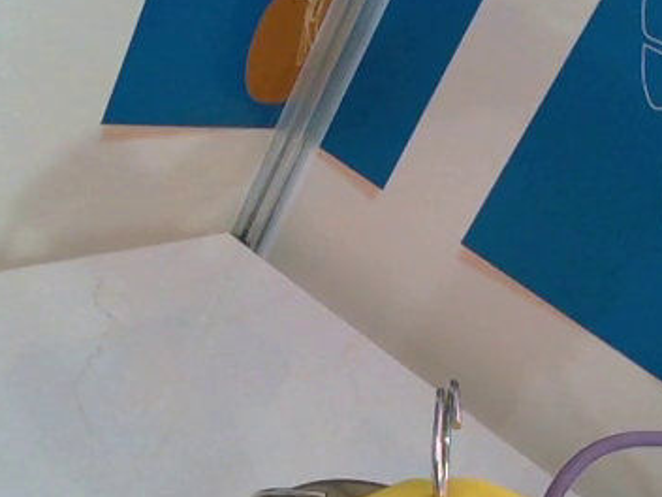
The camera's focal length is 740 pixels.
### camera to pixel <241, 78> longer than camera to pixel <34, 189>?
Yes.

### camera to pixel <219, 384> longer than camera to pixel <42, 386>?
Yes.

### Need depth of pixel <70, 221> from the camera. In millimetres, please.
699

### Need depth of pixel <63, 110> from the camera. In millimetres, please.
622

